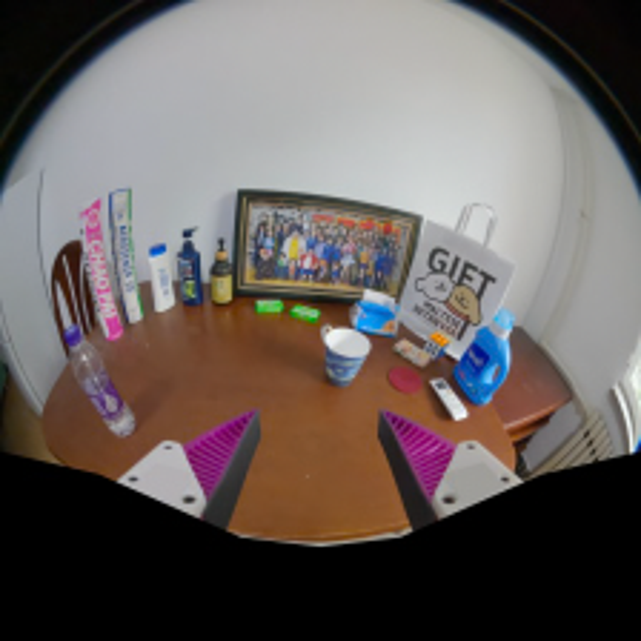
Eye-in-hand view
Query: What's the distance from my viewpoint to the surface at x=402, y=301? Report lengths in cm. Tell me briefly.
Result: Its depth is about 78.0 centimetres.
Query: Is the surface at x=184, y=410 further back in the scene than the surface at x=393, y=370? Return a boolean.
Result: false
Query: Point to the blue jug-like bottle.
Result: x=485, y=361
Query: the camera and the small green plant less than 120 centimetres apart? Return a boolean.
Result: I can't see the small green plant here.
